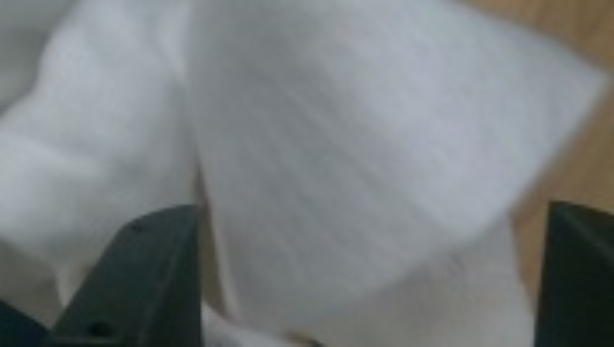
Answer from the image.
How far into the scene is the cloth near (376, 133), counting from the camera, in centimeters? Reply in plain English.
Close to 7.8 centimeters.
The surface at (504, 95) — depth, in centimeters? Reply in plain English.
Roughly 8.2 centimeters.
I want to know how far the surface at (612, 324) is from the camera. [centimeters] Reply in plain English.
Estimated at 7.6 centimeters.
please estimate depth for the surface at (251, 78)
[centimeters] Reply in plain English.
Looks like 8.3 centimeters.
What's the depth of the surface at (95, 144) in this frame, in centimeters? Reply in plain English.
Roughly 9.4 centimeters.
